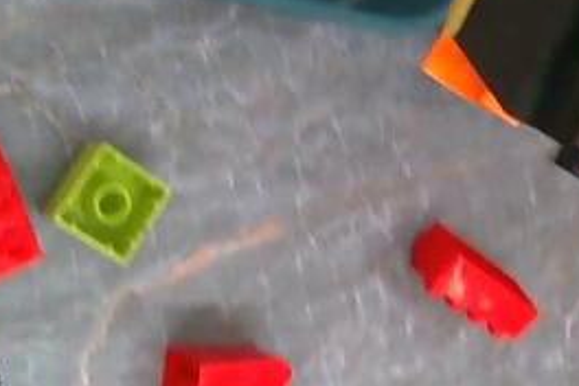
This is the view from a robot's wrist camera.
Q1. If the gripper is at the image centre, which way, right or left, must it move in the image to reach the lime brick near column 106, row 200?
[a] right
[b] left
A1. b

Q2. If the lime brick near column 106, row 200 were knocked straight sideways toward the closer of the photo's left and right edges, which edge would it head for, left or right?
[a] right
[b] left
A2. b

